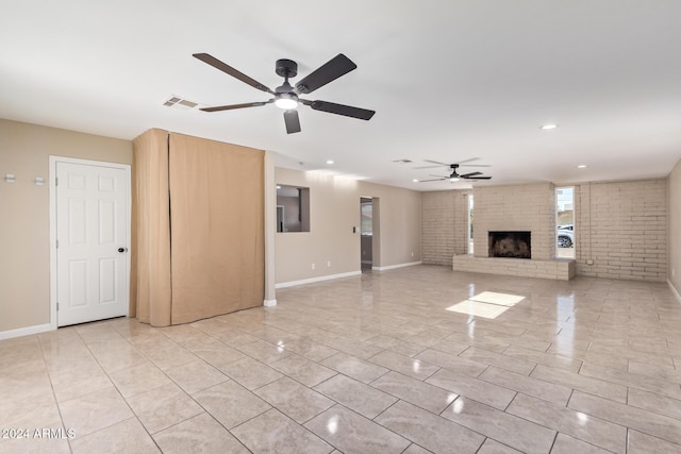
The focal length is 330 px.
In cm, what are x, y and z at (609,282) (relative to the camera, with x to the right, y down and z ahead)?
(596, 123, 735)

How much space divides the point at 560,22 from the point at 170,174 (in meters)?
4.14

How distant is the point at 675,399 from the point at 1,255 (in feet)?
20.8

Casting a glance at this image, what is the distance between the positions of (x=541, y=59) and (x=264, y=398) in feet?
10.3

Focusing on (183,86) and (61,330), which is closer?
(183,86)

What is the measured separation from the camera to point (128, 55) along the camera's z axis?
91.6 inches

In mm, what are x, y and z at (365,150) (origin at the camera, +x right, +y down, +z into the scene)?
(385, -1181, 5102)

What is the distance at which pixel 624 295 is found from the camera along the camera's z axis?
5977 mm

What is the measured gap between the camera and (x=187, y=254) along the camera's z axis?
432 cm

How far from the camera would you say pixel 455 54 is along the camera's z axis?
2.27m

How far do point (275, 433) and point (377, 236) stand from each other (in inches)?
291

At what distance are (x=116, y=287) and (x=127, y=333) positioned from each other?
0.89 metres

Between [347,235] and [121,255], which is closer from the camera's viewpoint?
[121,255]

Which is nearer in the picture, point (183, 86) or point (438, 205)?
point (183, 86)

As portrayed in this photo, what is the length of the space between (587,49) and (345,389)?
2.92m

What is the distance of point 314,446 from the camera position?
6.26 ft

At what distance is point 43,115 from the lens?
356 centimetres

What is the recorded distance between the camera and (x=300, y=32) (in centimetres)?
203

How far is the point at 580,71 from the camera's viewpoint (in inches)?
98.1

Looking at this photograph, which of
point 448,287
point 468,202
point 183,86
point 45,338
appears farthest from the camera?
point 468,202

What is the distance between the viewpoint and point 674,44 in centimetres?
209

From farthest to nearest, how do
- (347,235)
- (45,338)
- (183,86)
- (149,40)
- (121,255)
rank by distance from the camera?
(347,235) → (121,255) → (45,338) → (183,86) → (149,40)

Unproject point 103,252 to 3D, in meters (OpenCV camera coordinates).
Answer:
(-3.13, 0.34, 4.38)
